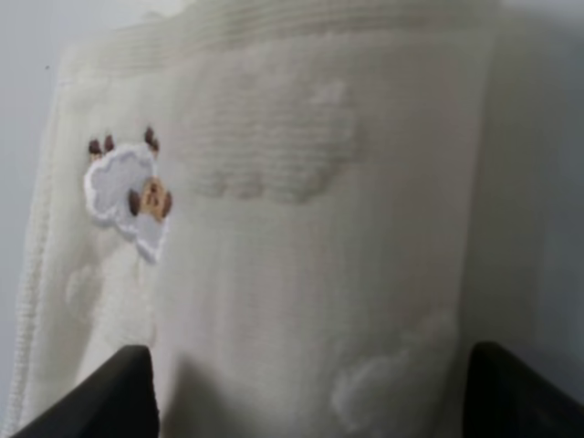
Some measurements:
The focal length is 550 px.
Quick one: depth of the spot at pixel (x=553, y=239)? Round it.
Around 0.10 m.

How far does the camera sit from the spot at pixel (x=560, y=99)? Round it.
Around 0.10 m.

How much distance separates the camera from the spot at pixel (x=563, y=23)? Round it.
Around 0.10 m.

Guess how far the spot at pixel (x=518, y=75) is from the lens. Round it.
Around 0.11 m.

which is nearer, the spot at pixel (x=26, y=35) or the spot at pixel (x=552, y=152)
The spot at pixel (x=552, y=152).

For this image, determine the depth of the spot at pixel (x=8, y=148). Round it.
Around 0.22 m.

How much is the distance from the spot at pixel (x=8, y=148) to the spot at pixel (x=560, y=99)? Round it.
Around 0.20 m.

